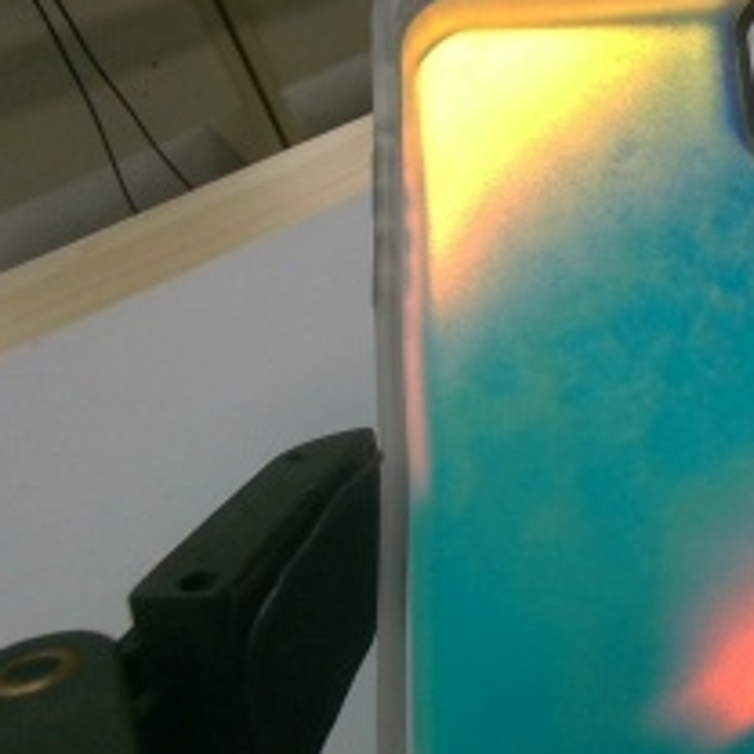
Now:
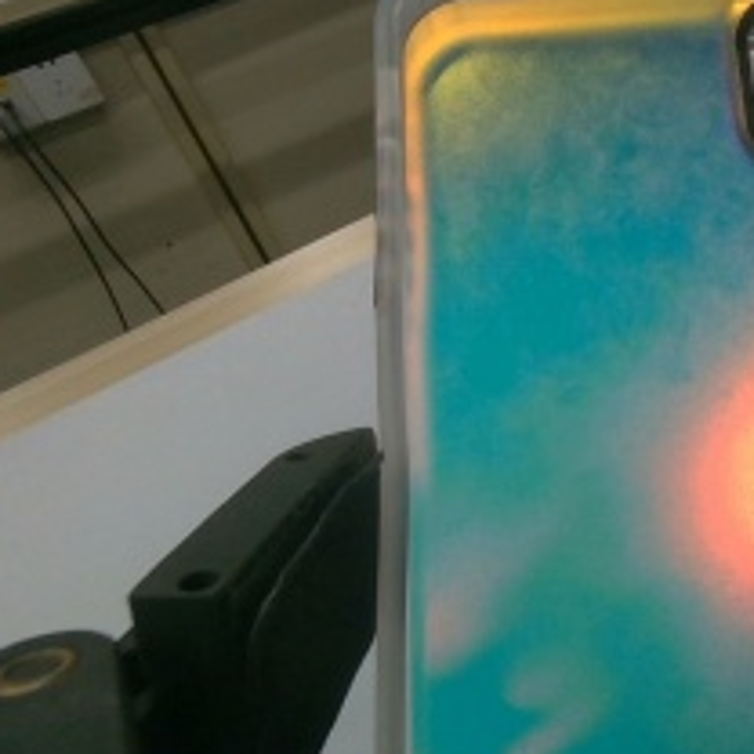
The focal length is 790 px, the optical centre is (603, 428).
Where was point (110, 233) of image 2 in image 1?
[91, 44]
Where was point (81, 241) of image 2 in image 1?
[60, 47]
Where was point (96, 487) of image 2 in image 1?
[291, 348]
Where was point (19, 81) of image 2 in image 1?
out of view
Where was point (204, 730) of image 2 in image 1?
on the gripper
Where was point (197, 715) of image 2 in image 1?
on the gripper
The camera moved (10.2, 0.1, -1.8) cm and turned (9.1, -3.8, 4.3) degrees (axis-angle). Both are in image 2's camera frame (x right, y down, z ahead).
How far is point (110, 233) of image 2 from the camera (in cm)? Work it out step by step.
In image 1: (91, 44)
Lens distortion: small
With the camera's turn undone = (91, 44) rotated by (-9.1, 3.8, -4.3) degrees = (168, 233)
Disparity in x = 168 − 110 = 58 px
Pixels from centre = 168 − 603 = -435 px
Depth = (focal length × move right − pixels from centre × move ahead) ÷ disparity = (790 × 10.2 − (-435) × (-1.8)) ÷ 58 = (8058 − 783) ÷ 58 = 7275 ÷ 58 = 125.4 cm
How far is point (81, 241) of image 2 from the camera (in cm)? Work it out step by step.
In image 1: (60, 47)
Lens distortion: small
With the camera's turn undone = (60, 47) rotated by (-9.1, 3.8, -4.3) degrees = (141, 239)
Disparity in x = 141 − 81 = 60 px
Pixels from centre = 141 − 603 = -462 px
Depth = (focal length × move right − pixels from centre × move ahead) ÷ disparity = (790 × 10.2 − (-462) × (-1.8)) ÷ 60 = (8058 − 831.6) ÷ 60 = 7226.4 ÷ 60 = 120.4 cm
